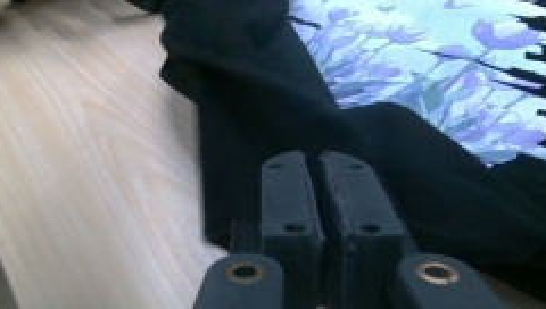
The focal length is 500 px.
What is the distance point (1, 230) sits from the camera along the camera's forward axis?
217 mm

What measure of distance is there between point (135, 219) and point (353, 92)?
0.405 feet

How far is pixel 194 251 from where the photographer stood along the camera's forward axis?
193 millimetres

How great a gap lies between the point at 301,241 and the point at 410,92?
0.607ft

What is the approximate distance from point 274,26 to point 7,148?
16.1 cm

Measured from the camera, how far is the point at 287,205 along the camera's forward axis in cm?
8.7

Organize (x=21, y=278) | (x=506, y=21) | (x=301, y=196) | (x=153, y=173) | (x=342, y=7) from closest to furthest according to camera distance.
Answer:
(x=301, y=196), (x=21, y=278), (x=153, y=173), (x=506, y=21), (x=342, y=7)

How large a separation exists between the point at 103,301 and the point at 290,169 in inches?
4.51

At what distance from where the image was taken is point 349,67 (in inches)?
10.63

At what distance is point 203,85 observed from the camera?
242 millimetres

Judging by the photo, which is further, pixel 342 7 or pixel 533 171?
pixel 342 7

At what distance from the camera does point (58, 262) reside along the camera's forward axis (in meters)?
0.199

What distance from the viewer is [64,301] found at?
184 millimetres

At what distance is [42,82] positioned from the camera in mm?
311

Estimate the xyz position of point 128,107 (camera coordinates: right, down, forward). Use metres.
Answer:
(-0.080, -0.026, 0.275)

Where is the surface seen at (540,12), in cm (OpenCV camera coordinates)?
(15.2, -8.1, 28.3)

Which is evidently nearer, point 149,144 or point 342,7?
point 149,144

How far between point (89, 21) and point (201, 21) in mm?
125

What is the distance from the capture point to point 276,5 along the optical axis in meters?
0.302

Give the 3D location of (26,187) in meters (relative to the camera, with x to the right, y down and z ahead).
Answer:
(-0.119, 0.016, 0.237)

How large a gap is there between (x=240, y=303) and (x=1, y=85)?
31.3cm

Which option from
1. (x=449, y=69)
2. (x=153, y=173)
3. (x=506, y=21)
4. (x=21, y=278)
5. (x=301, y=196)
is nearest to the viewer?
(x=301, y=196)

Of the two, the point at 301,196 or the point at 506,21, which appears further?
the point at 506,21
